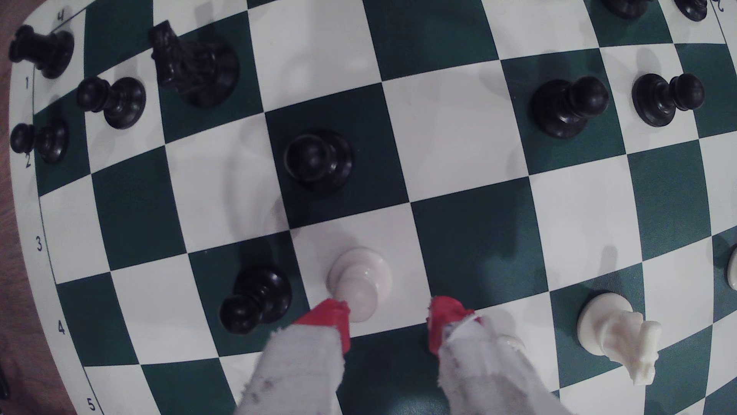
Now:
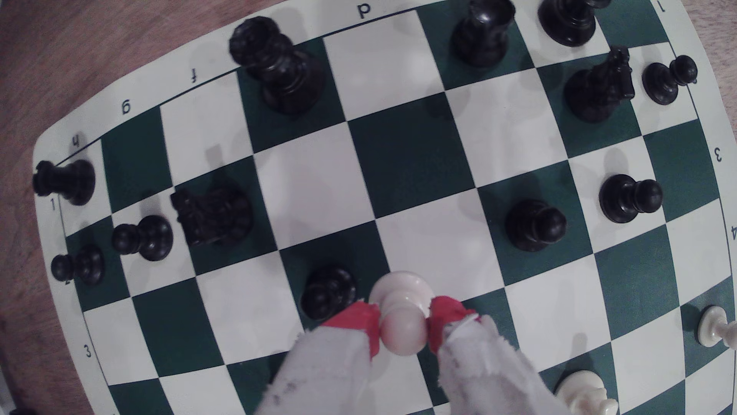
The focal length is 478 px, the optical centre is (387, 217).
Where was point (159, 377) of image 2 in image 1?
[111, 271]
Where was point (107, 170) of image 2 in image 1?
[86, 37]
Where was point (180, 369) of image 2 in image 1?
[136, 261]
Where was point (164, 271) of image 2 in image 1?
[130, 140]
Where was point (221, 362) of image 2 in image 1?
[183, 250]
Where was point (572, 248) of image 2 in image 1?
[604, 144]
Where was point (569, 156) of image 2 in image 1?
[600, 45]
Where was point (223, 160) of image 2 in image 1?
[213, 17]
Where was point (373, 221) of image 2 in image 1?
[380, 85]
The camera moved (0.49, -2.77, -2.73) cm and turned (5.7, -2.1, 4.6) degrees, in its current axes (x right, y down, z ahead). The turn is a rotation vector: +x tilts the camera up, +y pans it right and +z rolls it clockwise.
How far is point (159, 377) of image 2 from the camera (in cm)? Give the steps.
In image 1: (111, 271)
Lens distortion: too large to triangulate
Estimated depth ≈ 17.4 cm
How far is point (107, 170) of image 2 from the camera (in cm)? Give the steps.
In image 1: (86, 37)
Lens distortion: too large to triangulate
Estimated depth ≈ 17.7 cm
